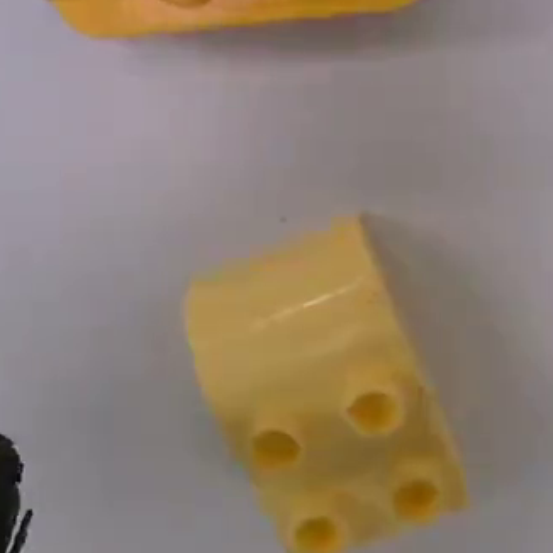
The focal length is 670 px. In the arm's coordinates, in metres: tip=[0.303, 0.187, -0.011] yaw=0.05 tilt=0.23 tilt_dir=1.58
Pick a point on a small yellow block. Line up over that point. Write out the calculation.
Small yellow block: at (331, 397)
Where the gripper would land: (337, 456)
Gap right in the image ≈ -0.001 m
Gap up in the image ≈ 0.009 m
Image right, in the arm's axes = (cos(yaw), sin(yaw)) = (cos(0.05), sin(0.05)) = (0.999, 0.050)
Image up, in the arm's axes = (-sin(yaw), cos(yaw)) = (-0.050, 0.999)
Move = gap right × image right + gap up × image up = -0.001 × (0.999, 0.050) + 0.009 × (-0.050, 0.999) = (-0.001, 0.009) m
Target = tip + move = (0.303, 0.187) + (-0.001, 0.009) = (0.302, 0.196) m
Length of the move = √((-0.001)² + 0.009²) = 0.009 m
Lined up before the move (within 0.02 m)? 0.009 < 0.02, so yes
